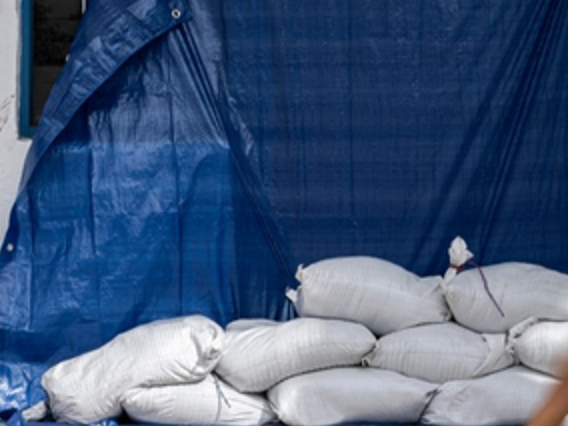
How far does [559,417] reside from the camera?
9.57m

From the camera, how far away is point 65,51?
40.6 ft

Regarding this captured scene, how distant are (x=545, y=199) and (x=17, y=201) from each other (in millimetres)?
1770

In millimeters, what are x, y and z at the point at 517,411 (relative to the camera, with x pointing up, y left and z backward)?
(-626, -736, -11336)

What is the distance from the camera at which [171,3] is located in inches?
478

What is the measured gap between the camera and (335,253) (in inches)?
478

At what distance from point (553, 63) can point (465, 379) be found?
1216mm

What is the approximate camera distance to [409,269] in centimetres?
1215

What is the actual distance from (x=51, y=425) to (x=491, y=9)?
81.8 inches

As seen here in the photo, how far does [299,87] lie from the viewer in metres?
12.2

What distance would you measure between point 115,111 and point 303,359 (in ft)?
3.99

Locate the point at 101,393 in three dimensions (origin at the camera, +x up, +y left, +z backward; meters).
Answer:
(-0.57, 0.58, -11.47)

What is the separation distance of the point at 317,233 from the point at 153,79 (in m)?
0.76

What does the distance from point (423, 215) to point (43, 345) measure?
135 centimetres

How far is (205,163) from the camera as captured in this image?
12173 mm

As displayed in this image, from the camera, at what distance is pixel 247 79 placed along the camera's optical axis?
40.0ft

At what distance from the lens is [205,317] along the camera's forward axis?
12058 millimetres

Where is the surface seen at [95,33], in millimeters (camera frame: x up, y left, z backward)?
(603, 632, -12041)
